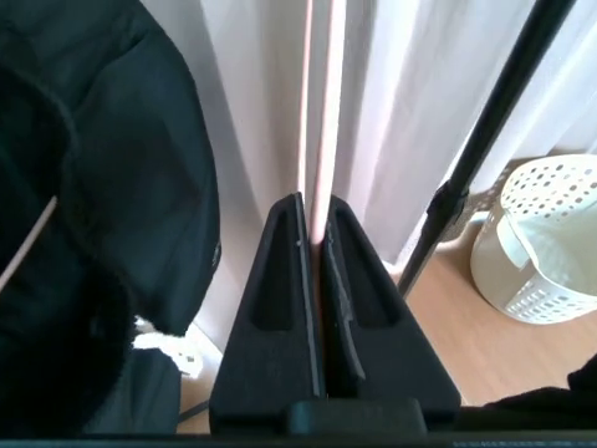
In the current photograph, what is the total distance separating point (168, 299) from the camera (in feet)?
1.003

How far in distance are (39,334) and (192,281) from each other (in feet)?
0.441

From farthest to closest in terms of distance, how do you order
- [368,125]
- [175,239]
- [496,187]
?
[496,187], [368,125], [175,239]

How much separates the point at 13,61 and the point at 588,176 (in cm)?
123.4

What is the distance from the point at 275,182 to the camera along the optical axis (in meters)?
0.575

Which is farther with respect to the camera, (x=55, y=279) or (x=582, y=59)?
(x=582, y=59)

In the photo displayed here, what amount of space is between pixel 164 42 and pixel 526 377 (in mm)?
1172

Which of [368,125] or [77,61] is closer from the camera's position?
[77,61]

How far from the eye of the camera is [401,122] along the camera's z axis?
629mm

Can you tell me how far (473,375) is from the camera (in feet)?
3.536

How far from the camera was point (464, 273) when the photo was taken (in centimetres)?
122.9

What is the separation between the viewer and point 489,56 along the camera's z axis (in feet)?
1.876

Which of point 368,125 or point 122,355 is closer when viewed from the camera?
point 122,355

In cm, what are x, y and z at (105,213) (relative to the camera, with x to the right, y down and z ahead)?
(-12.4, -0.7, 25.1)

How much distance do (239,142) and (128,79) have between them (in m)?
0.222

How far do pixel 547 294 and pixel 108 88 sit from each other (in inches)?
39.29

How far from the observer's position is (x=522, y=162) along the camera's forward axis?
103.5cm

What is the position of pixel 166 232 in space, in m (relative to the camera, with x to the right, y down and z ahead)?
(-0.100, 0.006, 0.298)

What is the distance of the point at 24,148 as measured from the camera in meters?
0.205

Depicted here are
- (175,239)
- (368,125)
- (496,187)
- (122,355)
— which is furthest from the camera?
(496,187)

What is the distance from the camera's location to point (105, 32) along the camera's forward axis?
237 millimetres

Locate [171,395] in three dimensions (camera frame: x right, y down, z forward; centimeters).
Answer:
(-13.3, 17.9, 41.3)

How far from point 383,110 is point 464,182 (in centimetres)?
23.7
